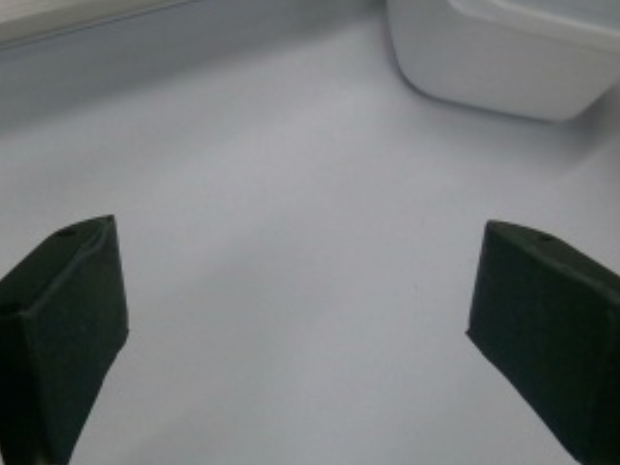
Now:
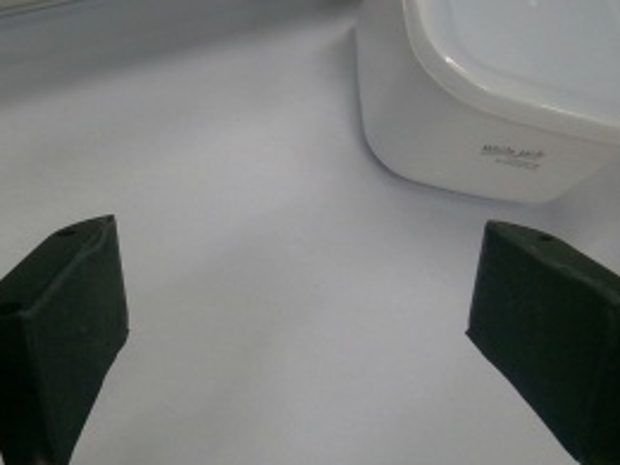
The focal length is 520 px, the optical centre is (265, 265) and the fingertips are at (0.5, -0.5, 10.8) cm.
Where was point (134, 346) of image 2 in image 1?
[136, 350]
